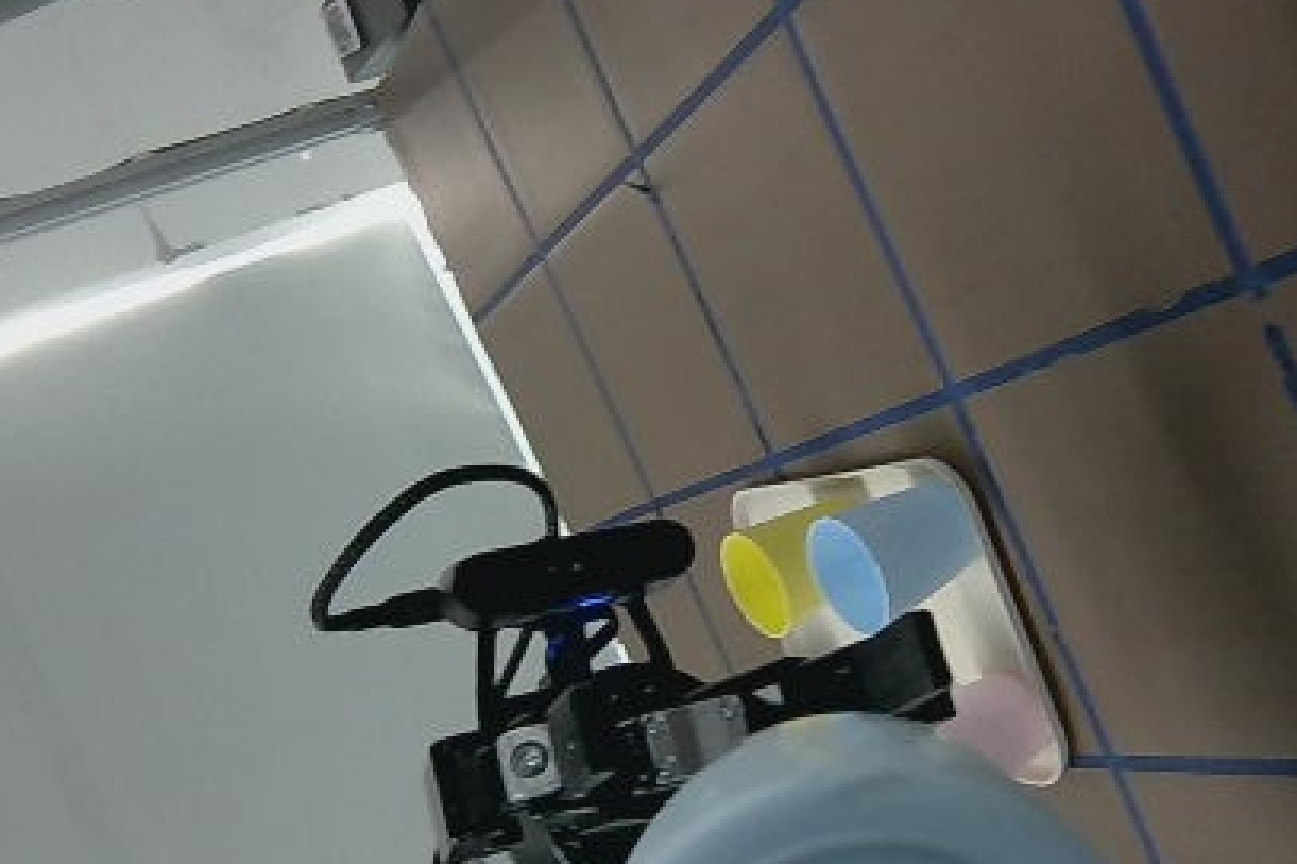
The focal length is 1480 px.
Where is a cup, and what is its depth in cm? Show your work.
Location: (884, 556)
Edges: (819, 588), (974, 521)
Size in pixels = √((974 - 819)² + (588 - 521)²) = 169 px
Real size ≈ 10.5 cm
Depth = focal length · real size / size in pixels = 1480 · 10.5 / 169 = 92.0 cm
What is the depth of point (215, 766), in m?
2.386
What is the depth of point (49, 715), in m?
2.298
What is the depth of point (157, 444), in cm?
240.2
